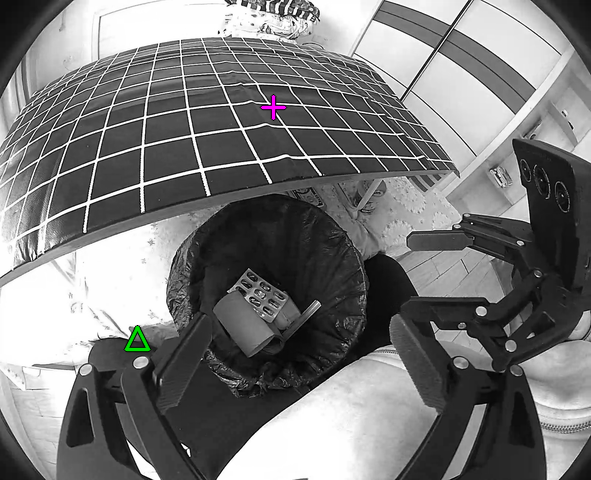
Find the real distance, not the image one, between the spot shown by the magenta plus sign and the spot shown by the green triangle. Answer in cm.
41.2
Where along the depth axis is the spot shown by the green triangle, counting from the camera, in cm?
29.8
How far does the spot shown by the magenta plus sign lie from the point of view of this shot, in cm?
22.2
